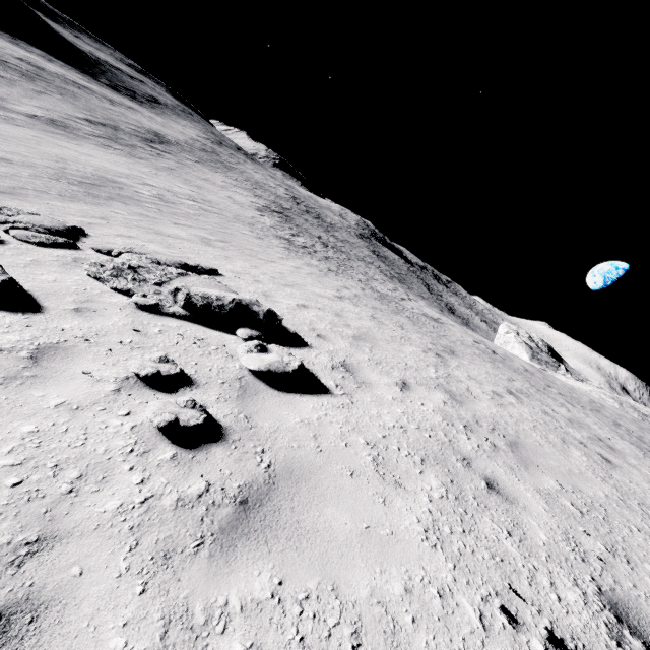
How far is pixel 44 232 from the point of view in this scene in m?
7.52

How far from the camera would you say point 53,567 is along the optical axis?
1.80m

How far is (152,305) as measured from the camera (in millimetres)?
5484

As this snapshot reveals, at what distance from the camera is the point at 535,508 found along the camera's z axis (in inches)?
145

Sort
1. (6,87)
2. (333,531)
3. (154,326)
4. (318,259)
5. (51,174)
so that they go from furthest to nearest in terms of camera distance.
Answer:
(6,87), (318,259), (51,174), (154,326), (333,531)

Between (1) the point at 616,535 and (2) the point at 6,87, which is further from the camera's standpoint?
(2) the point at 6,87

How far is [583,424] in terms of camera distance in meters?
8.30

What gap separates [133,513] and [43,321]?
3268 millimetres

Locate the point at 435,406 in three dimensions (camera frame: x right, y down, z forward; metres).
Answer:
(1.85, 1.37, 5.45)

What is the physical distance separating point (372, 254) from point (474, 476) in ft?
216

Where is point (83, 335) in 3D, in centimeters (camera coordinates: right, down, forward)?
(-306, 14, 413)

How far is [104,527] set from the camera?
2.07m

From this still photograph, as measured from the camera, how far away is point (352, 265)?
1372 inches

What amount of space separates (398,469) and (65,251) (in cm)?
792

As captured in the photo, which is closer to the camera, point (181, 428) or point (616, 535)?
point (181, 428)

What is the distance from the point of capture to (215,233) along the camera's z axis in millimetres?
16625

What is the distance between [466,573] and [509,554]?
2.06 ft

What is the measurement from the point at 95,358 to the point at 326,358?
3481 mm

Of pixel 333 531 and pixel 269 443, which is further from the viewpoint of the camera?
pixel 269 443

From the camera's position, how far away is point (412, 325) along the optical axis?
13.2 metres

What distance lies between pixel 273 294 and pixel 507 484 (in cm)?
718

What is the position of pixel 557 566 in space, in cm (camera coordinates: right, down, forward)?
(212, 220, 297)

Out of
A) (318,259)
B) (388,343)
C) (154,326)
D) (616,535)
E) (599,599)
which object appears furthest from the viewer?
(318,259)
